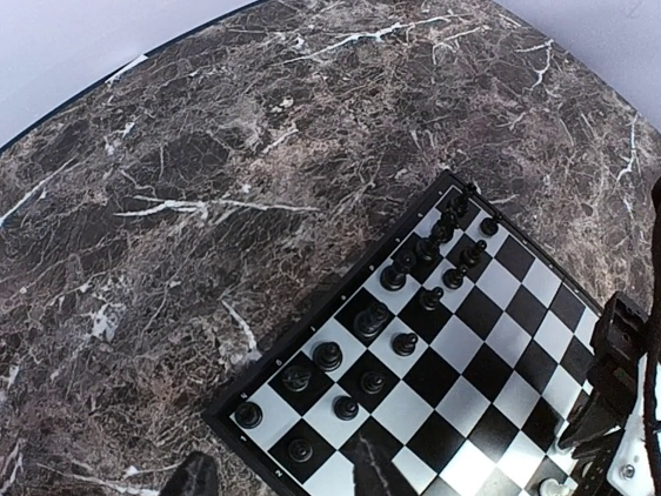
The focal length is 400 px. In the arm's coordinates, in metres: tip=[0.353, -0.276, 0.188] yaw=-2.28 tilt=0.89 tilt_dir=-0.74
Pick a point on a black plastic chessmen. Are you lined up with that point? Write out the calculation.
Black plastic chessmen: at (327, 354)
Where the gripper would land if lowered straight down: (276, 452)
Gap right in the picture ~ 0.032 m
Gap up in the picture ~ 0.062 m
Picture right, in the arm's axes = (cos(yaw), sin(yaw)) = (cos(-2.28), sin(-2.28)) = (-0.651, -0.759)
Picture up, in the arm's axes = (-sin(yaw), cos(yaw)) = (0.759, -0.651)
Move = gap right * picture right + gap up * picture up = 0.032 * (-0.651, -0.759) + 0.062 * (0.759, -0.651) = (0.026, -0.065) m
New position = tip + move = (0.353, -0.276) + (0.026, -0.065) = (0.379, -0.341) m
Distance to move = sqrt(0.026**2 + (-0.065)**2) = 0.070 m
Lined up (within 0.02 m)? 0.070 >= 0.02, so no
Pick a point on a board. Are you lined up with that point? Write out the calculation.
Board: at (468, 413)
Where the gripper would land if lowered straight down: (276, 452)
Gap right in the picture ~ 0.132 m
Gap up in the picture ~ 0.017 m
Picture right, in the arm's axes = (cos(yaw), sin(yaw)) = (cos(-2.28), sin(-2.28)) = (-0.651, -0.759)
Picture up, in the arm's axes = (-sin(yaw), cos(yaw)) = (0.759, -0.651)
Move = gap right * picture right + gap up * picture up = 0.132 * (-0.651, -0.759) + 0.017 * (0.759, -0.651) = (-0.073, -0.111) m
New position = tip + move = (0.353, -0.276) + (-0.073, -0.111) = (0.280, -0.387) m
Distance to move = sqrt((-0.073)**2 + (-0.111)**2) = 0.133 m
Lined up (within 0.02 m)? 0.133 >= 0.02, so no
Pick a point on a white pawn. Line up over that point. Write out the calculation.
White pawn: at (549, 491)
Where the gripper would land if lowered straight down: (276, 452)
Gap right in the picture ~ 0.196 m
Gap up in the picture ~ -0.053 m
Picture right, in the arm's axes = (cos(yaw), sin(yaw)) = (cos(-2.28), sin(-2.28)) = (-0.651, -0.759)
Picture up, in the arm's axes = (-sin(yaw), cos(yaw)) = (0.759, -0.651)
Move = gap right * picture right + gap up * picture up = 0.196 * (-0.651, -0.759) + (-0.053) * (0.759, -0.651) = (-0.168, -0.114) m
New position = tip + move = (0.353, -0.276) + (-0.168, -0.114) = (0.185, -0.390) m
Distance to move = sqrt((-0.168)**2 + (-0.114)**2) = 0.203 m
Lined up to begin with (within 0.02 m)? 0.203 >= 0.02, so no
